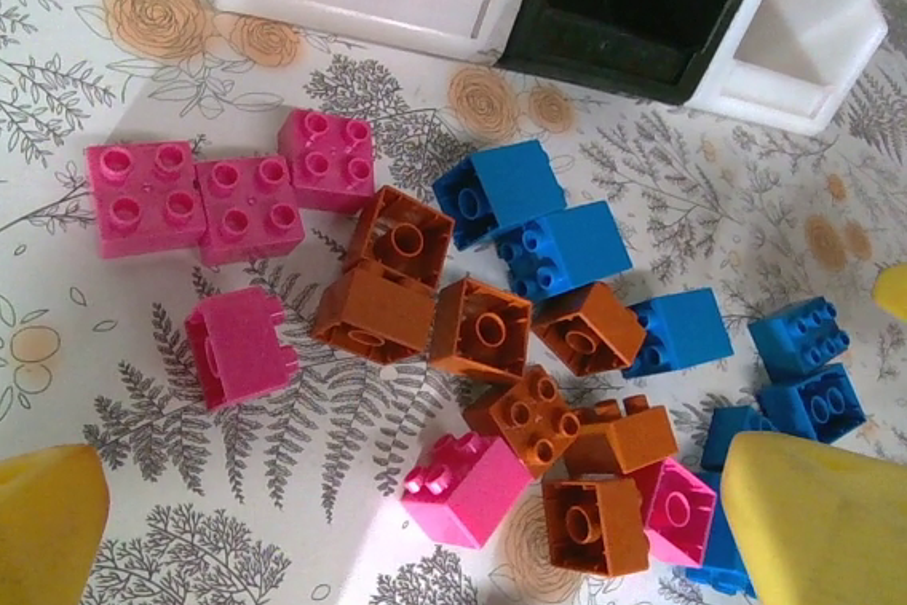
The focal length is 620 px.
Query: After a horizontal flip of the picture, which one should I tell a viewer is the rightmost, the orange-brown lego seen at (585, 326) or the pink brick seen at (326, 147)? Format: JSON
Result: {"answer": "the pink brick"}
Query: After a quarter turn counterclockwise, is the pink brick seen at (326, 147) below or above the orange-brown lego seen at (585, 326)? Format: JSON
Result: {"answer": "below"}
